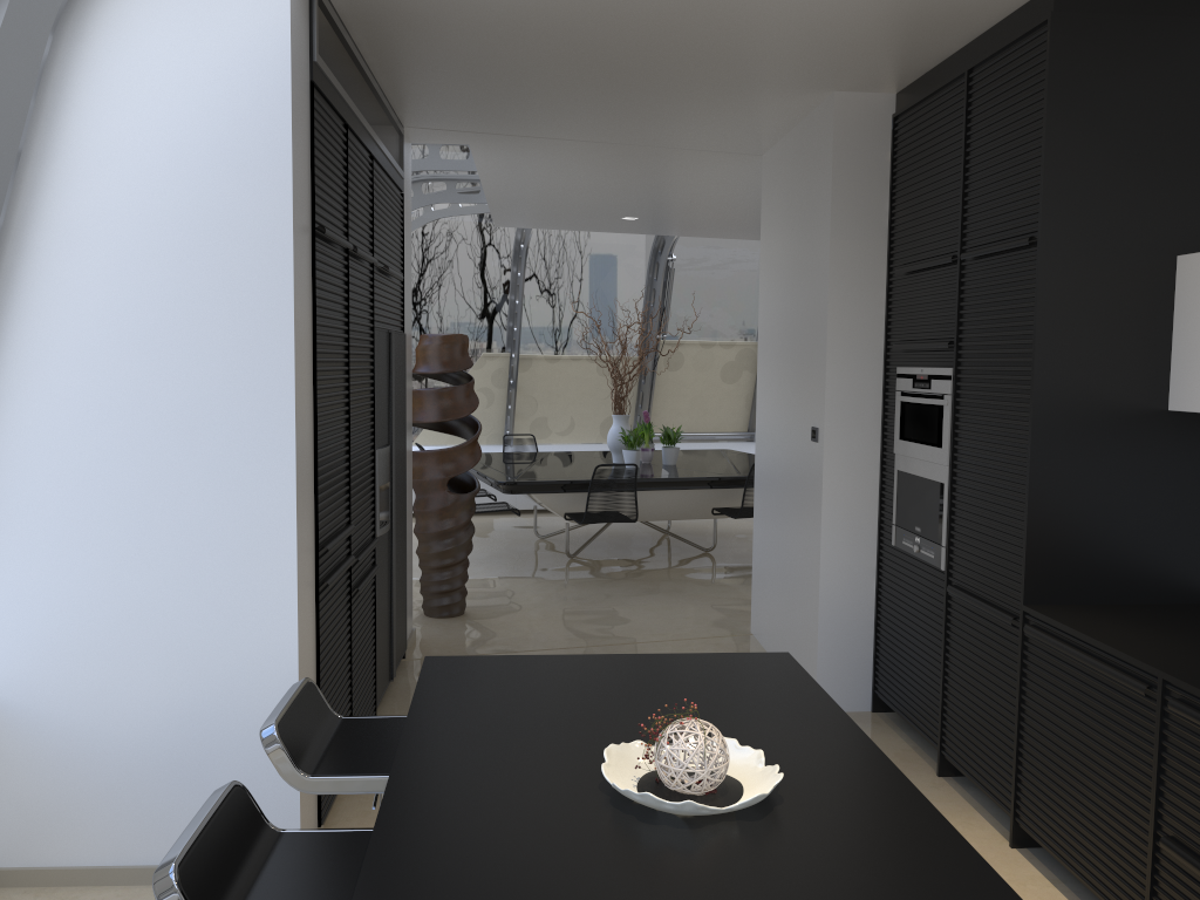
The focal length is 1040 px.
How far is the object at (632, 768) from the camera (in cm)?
196.9
